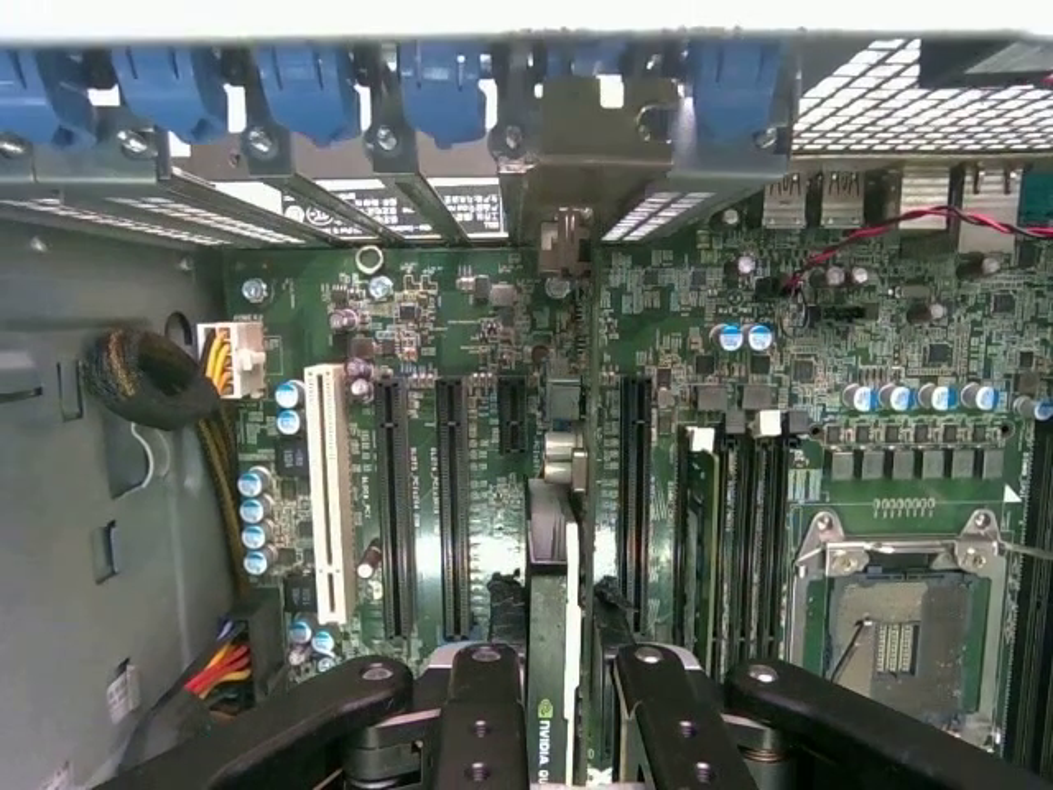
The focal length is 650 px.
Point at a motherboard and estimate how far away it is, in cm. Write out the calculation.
Location: (670, 448)
Opposite edges: (246, 526), (1030, 479)
Size in the image = sqrt((1030 - 246)^2 + (526 - 479)^2) = 785 px
True size ≈ 27.2 cm
Distance from the camera = focal length * true size / size in the image = 650 * 27.2 / 785 = 22.5 cm
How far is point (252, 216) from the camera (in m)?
0.150
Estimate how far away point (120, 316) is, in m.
0.170
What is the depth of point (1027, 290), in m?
0.216
